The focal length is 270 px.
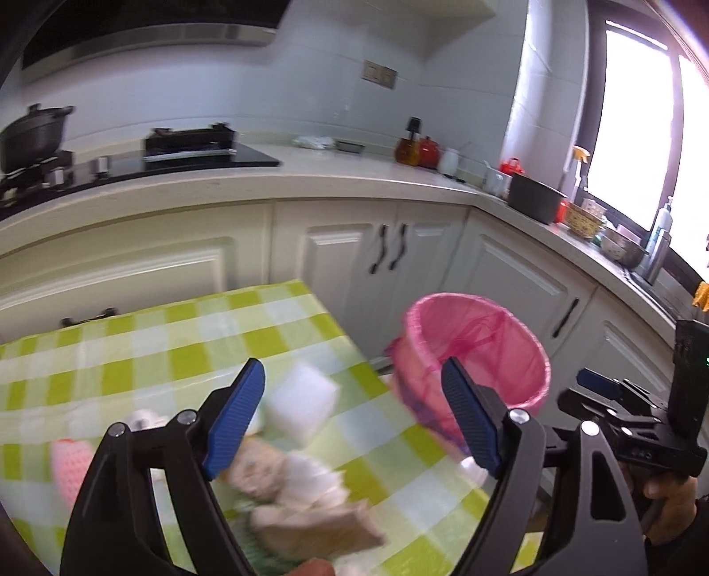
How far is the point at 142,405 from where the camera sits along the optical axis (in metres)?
0.232

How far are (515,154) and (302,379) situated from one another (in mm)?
1135

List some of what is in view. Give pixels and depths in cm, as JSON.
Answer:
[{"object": "white foam block", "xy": [301, 403], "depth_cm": 23.2}, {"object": "green-checked desk", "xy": [146, 350], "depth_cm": 29.7}]

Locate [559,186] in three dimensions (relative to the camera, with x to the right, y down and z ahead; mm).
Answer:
(922, -470, 899)

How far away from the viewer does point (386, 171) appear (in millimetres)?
604

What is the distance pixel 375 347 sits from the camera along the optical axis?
89.3 cm

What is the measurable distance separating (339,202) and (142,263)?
0.371 metres

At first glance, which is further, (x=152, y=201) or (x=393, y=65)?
(x=393, y=65)

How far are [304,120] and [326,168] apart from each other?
0.564m

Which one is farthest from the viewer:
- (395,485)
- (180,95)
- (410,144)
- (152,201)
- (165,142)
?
(410,144)

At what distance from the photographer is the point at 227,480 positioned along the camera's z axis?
0.526 feet

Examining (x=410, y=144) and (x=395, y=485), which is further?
(x=410, y=144)

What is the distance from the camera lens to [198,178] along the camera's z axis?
31.1 centimetres

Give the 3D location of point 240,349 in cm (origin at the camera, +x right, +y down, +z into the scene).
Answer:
(-15.5, 8.0, 34.8)

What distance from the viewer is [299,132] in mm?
890

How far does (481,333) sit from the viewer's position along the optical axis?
457 mm

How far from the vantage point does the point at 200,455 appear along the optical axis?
0.065 metres

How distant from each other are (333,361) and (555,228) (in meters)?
0.728
